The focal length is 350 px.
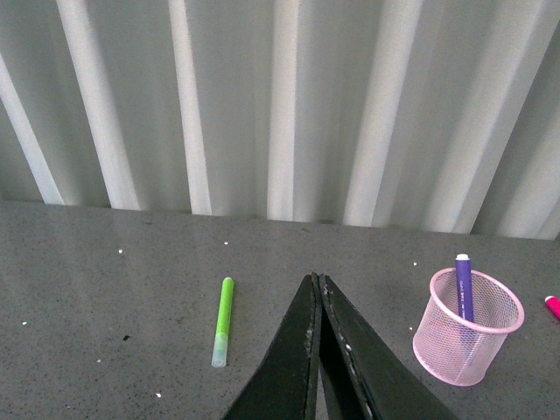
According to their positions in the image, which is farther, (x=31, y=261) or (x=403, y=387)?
(x=31, y=261)

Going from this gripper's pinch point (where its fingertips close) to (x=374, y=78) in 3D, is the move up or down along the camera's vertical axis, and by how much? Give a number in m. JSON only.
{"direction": "up", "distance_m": 0.226}

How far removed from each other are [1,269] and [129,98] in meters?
0.32

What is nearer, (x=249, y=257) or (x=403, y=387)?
(x=403, y=387)

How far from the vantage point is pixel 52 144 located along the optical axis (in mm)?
609

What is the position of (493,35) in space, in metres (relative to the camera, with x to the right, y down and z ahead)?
(0.300, -0.252, 0.485)

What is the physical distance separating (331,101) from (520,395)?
0.45m

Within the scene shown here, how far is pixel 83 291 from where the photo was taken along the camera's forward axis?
1.568ft

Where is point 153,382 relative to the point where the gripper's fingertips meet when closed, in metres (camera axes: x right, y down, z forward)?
(-0.142, 0.156, 0.264)

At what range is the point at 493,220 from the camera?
66.9 centimetres

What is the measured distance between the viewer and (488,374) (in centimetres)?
39.3

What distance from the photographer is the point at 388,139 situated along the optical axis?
0.56 m

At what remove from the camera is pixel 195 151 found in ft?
1.92

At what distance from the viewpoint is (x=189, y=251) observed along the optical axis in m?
0.56

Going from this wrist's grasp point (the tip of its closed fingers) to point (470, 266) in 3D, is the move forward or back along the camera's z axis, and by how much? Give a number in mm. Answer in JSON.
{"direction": "forward", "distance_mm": 281}

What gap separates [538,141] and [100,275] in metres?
0.73

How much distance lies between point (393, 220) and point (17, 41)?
685mm

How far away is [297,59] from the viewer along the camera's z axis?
1.582 ft

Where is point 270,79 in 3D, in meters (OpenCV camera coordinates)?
(-0.014, -0.210, 0.538)

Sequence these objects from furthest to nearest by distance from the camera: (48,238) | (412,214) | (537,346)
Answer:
1. (412,214)
2. (48,238)
3. (537,346)

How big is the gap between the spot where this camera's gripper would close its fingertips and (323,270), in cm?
44.4

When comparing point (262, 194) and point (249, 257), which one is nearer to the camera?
point (249, 257)

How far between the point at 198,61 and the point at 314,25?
0.562 ft

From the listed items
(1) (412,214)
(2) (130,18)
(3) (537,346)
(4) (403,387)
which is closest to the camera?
(4) (403,387)

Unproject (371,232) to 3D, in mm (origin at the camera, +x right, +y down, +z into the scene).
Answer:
(167, 32, 637)

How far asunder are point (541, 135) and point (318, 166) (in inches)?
14.46

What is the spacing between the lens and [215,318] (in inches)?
17.58
